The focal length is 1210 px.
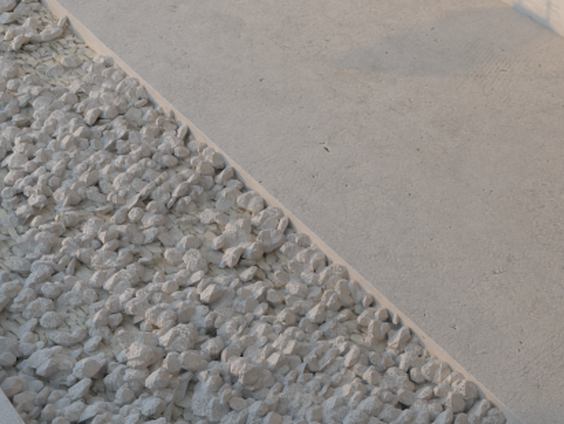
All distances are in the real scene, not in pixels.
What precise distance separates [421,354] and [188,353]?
19.4 inches

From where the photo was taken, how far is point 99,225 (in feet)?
9.21

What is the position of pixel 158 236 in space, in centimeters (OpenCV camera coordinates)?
(-29, 6, 281)

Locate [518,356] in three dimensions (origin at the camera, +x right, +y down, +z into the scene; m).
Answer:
(0.47, 0.29, 2.53)

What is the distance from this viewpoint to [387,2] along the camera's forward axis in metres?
3.60

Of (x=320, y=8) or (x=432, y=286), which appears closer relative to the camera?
(x=432, y=286)

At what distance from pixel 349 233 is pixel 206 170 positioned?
414 millimetres

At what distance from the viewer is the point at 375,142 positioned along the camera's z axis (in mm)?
3073

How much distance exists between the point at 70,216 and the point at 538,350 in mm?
1091

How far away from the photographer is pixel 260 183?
2.93 metres

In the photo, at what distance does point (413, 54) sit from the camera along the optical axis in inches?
133

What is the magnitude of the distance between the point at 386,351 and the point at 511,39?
1.24 meters

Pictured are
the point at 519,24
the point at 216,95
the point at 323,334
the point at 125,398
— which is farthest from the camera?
the point at 519,24

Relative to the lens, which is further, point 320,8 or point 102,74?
point 320,8

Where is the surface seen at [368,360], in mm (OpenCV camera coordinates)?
(176, 307, 2543)

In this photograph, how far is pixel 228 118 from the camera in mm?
3125

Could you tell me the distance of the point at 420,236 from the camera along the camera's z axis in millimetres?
2802

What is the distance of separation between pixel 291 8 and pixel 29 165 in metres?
1.00

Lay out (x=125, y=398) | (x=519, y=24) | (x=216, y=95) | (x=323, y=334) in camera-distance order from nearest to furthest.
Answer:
(x=125, y=398) → (x=323, y=334) → (x=216, y=95) → (x=519, y=24)

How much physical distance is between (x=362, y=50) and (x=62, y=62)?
835mm

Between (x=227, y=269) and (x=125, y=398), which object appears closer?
(x=125, y=398)

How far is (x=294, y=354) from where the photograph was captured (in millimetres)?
2520

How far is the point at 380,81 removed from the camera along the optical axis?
328 cm
